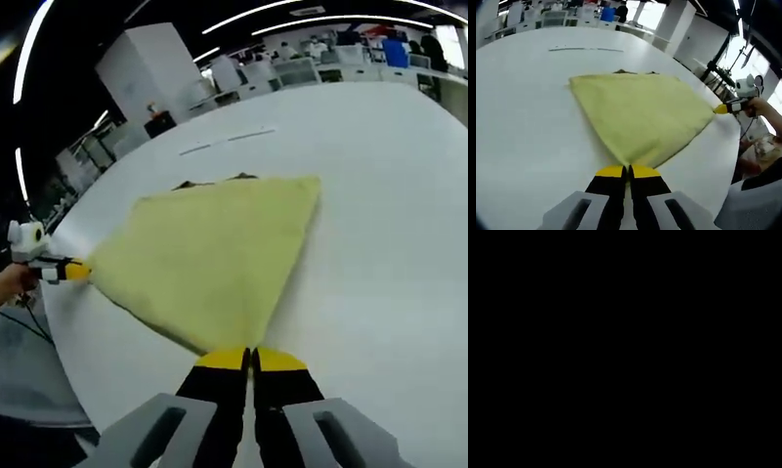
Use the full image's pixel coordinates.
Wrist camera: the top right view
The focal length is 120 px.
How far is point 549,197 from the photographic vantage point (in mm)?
77

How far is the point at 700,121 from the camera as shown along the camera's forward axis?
9.62 inches

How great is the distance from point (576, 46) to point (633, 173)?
0.43 m

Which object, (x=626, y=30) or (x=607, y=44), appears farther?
(x=626, y=30)

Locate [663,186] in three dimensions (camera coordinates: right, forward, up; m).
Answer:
(0.026, 0.073, -0.053)

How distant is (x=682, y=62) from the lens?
4324 mm

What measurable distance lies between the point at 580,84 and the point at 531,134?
12.4 centimetres

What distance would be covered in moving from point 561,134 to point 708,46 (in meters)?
5.18

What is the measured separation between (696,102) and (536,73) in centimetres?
42.8

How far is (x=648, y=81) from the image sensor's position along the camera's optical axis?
28.8 centimetres

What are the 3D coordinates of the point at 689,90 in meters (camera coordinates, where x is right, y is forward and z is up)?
(0.207, 0.359, 0.083)

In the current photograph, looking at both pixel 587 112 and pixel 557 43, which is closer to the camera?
pixel 587 112

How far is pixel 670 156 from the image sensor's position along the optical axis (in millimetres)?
162

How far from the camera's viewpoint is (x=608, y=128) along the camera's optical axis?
0.486ft

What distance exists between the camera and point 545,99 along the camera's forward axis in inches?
6.12

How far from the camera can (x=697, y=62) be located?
1709mm

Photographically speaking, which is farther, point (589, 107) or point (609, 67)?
point (609, 67)
